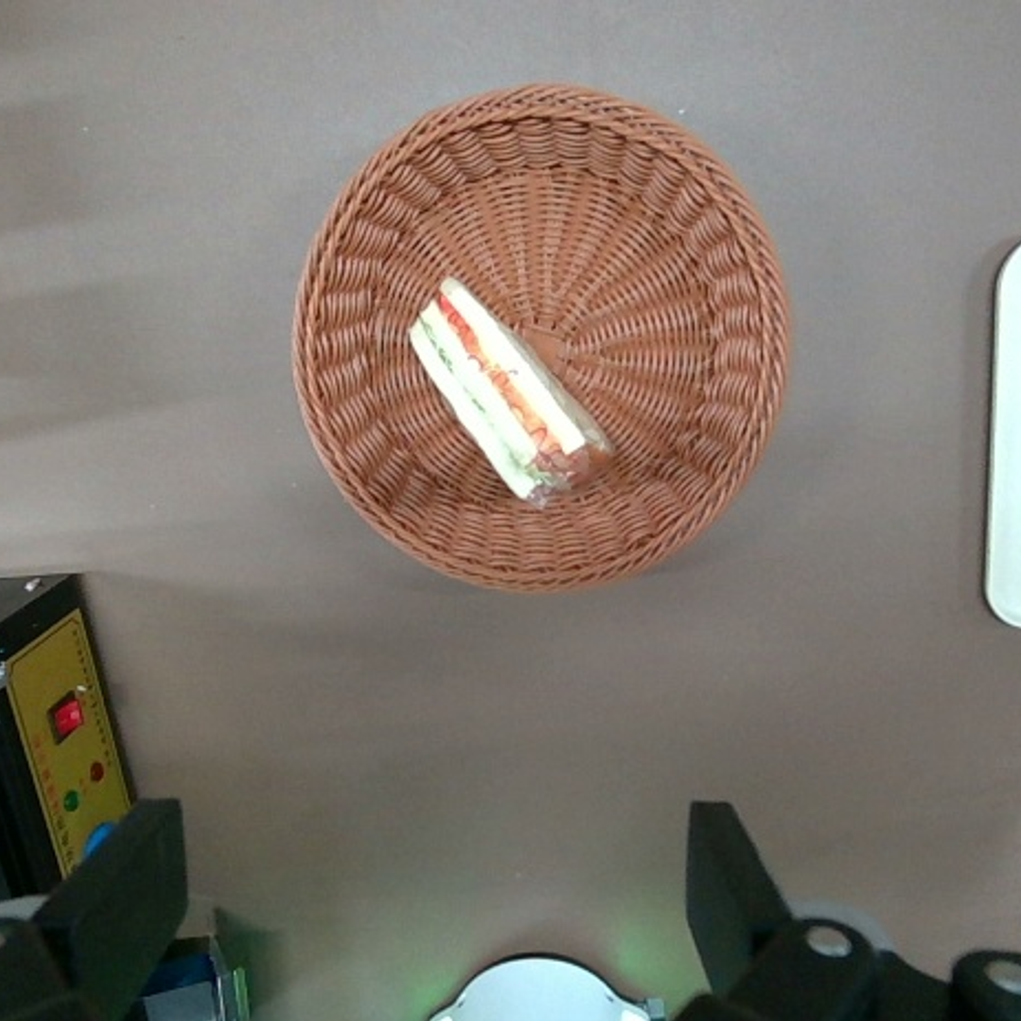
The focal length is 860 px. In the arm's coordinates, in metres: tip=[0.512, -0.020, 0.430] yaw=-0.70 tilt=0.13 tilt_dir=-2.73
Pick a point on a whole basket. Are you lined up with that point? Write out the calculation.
Whole basket: pixel (581, 210)
Where the gripper would land: (512, 481)
Offset right in the image ≈ 0.039 m
Offset up in the image ≈ 0.145 m
Image right, in the arm's axes = (cos(yaw), sin(yaw)) = (cos(-0.70), sin(-0.70)) = (0.765, -0.644)
Image up, in the arm's axes = (-sin(yaw), cos(yaw)) = (0.644, 0.765)
Move = offset right × image right + offset up × image up = 0.039 × (0.765, -0.644) + 0.145 × (0.644, 0.765) = (0.123, 0.086) m
Target = tip + move = (0.512, -0.020) + (0.123, 0.086) = (0.635, 0.066) m
Length of the move = √(0.123² + 0.086²) = 0.150 m
Lined up (within 0.02 m)? 0.150 ≥ 0.02, so no
